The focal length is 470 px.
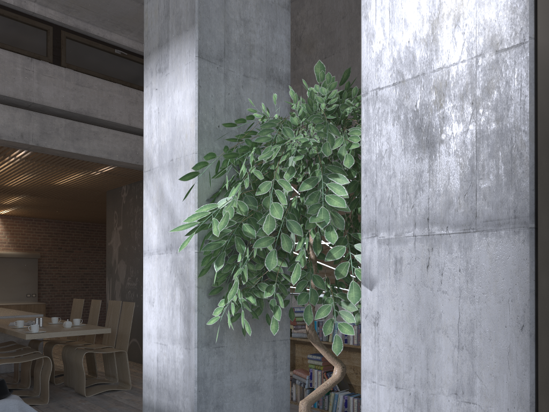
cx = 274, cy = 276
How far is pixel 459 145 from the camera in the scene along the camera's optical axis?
1012 millimetres

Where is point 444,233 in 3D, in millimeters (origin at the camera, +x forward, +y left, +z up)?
(1034, -373, 96)

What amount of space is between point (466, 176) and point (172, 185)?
1.19m

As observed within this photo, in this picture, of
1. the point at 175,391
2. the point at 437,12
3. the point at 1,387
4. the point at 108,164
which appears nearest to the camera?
the point at 437,12

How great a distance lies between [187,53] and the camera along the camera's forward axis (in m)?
1.78

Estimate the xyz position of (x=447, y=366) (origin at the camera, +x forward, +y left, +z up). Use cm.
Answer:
(103, -38, -20)

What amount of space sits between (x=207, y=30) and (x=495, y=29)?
1159 millimetres

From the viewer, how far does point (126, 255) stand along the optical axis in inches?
346

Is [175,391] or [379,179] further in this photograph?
[175,391]

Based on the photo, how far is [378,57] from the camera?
1161 mm

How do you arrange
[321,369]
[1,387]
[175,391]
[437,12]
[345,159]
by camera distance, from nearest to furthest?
[437,12]
[345,159]
[175,391]
[1,387]
[321,369]

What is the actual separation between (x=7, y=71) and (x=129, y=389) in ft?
14.4

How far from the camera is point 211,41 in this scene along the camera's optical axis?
1.79 m

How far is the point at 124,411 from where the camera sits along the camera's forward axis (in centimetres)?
537

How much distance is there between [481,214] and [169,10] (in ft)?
5.09

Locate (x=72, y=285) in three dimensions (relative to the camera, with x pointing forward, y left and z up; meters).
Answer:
(14.22, 6.12, -0.27)

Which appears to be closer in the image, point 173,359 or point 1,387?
point 173,359

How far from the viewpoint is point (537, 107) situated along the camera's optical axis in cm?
92

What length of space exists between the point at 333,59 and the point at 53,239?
11033mm

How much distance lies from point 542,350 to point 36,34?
735 cm

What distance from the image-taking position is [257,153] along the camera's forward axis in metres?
1.71

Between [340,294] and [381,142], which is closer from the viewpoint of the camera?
[381,142]

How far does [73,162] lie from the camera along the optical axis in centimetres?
713
